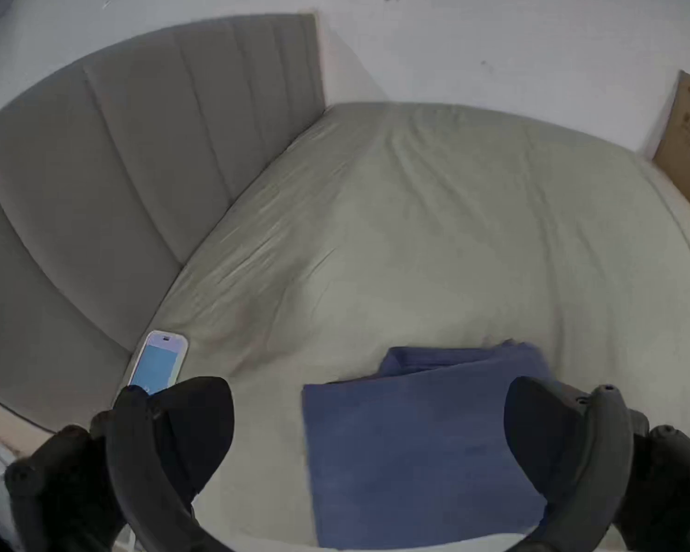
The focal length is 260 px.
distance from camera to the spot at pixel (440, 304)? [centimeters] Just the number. 28.8
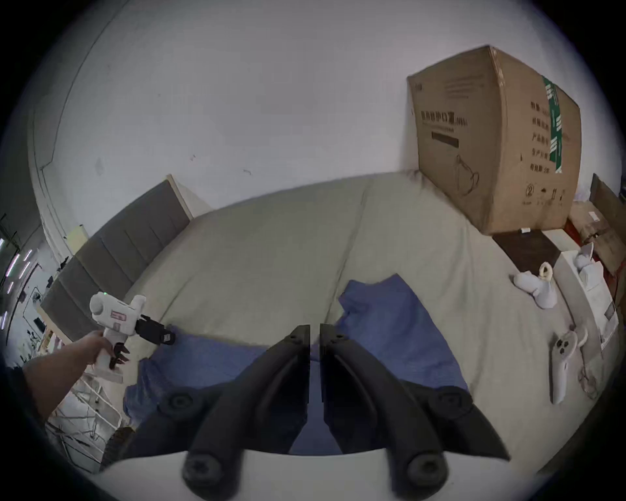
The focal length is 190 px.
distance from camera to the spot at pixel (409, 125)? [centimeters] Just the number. 68.7
